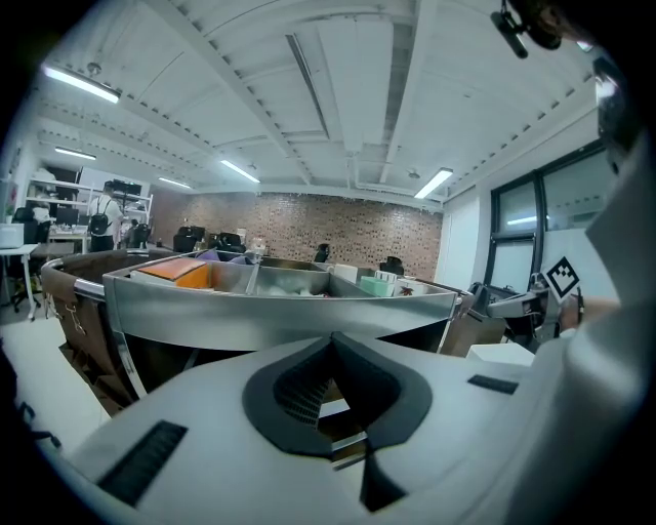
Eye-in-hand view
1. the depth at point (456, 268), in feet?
Close to 8.3 ft.
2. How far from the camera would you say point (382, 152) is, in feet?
Roughly 7.3 ft from the viewpoint.
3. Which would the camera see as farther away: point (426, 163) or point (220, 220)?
Point (220, 220) is the more distant one.
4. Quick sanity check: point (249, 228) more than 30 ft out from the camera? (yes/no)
no
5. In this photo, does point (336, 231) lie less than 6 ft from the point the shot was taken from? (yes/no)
no
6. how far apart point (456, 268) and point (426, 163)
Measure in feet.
6.7 ft or so.
